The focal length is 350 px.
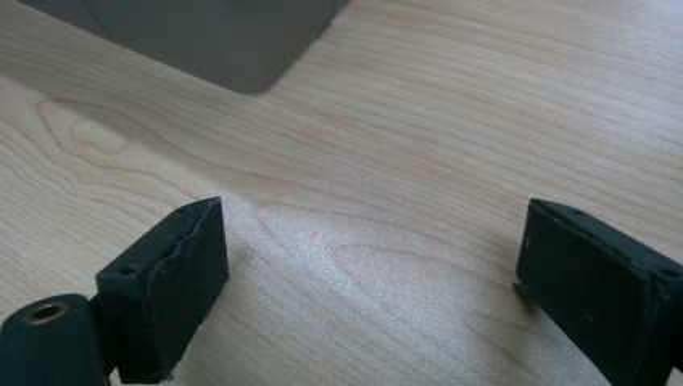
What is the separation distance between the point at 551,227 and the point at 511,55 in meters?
0.098

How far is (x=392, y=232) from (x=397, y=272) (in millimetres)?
13

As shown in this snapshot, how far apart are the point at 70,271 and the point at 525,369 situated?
0.414 ft

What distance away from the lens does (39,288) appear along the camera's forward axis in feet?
0.313

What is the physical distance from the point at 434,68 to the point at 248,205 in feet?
0.301

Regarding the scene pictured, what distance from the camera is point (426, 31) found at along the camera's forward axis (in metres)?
0.153

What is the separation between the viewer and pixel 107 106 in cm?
12.8

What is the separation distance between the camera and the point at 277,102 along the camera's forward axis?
131 millimetres

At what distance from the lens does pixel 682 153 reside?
0.121 m

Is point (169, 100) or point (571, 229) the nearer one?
point (571, 229)

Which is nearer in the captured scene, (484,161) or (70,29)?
(484,161)

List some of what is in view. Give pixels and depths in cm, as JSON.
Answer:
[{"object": "bin", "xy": [218, 41], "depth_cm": 11.3}]

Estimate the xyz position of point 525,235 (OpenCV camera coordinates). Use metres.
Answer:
(0.046, 0.010, 0.085)

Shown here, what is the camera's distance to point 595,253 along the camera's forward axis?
0.219ft

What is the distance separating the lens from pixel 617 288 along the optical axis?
0.205ft

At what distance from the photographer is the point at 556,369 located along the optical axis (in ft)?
0.292

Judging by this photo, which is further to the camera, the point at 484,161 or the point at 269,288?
the point at 484,161

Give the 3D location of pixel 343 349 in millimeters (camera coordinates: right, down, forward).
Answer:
(1, 40, 90)
